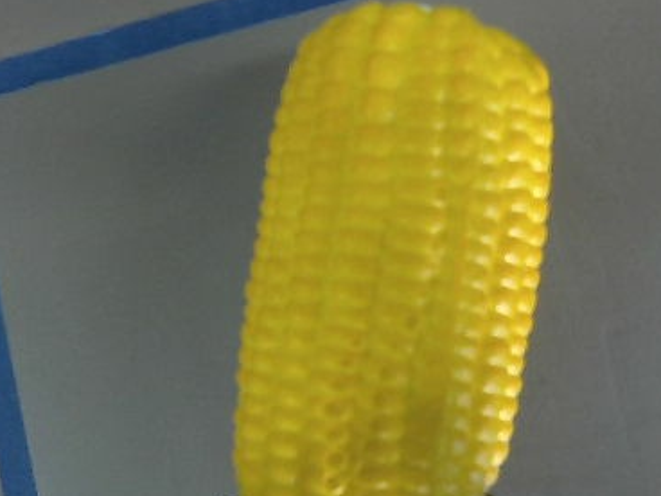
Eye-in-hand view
pixel (446, 360) camera depth: 5.7 in.
pixel (290, 198) camera depth: 6.1 in.
pixel (424, 421) camera depth: 5.7 in.
pixel (272, 97) camera depth: 8.6 in.
